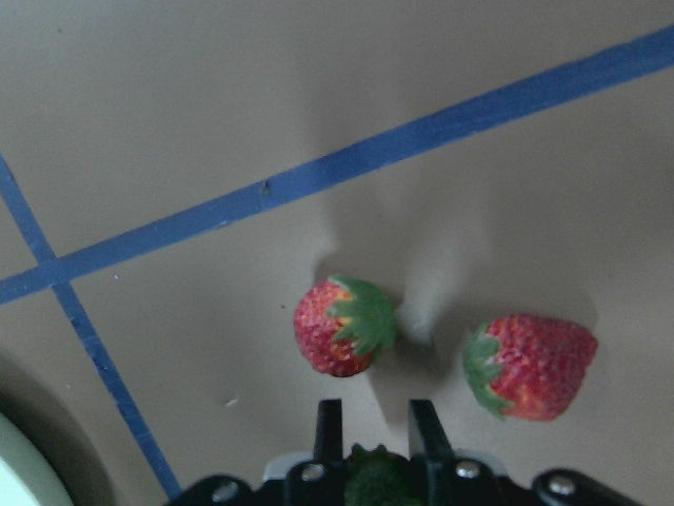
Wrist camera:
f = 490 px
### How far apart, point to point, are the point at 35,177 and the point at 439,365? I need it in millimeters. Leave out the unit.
162

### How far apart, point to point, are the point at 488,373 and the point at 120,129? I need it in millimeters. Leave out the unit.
143

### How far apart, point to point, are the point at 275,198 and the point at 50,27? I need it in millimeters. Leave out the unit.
93

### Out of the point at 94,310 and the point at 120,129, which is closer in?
point at 120,129

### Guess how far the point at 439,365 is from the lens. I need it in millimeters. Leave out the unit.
169

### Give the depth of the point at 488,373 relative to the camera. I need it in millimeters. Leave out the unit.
142

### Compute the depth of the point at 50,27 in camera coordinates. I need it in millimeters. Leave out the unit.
160

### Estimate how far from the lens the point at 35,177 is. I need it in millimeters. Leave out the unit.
181

